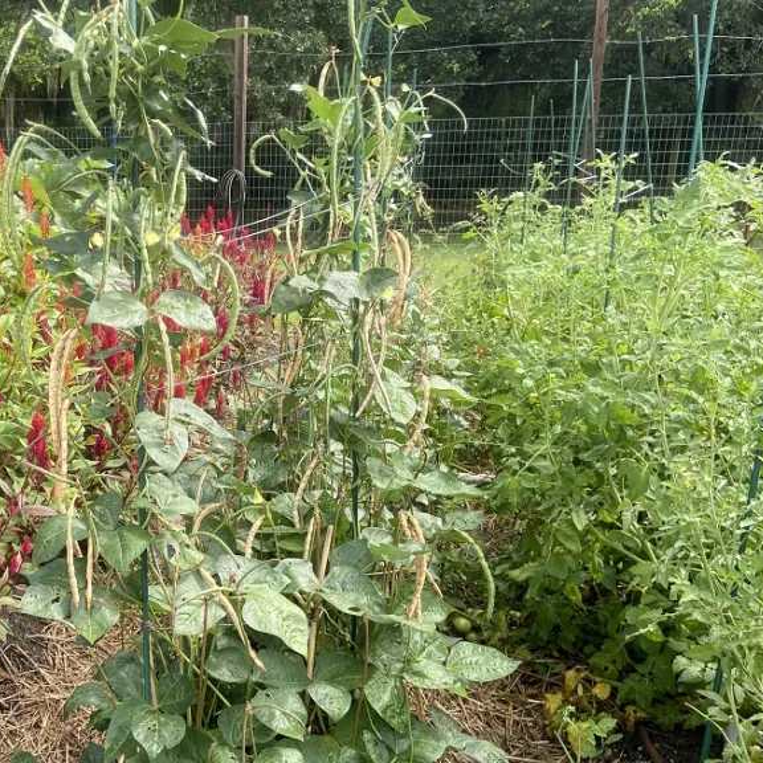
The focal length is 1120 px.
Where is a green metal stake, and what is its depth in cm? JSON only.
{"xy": [617, 186], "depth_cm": 355.1}
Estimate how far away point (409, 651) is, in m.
2.271
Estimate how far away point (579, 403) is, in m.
2.702
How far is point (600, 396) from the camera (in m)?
2.725
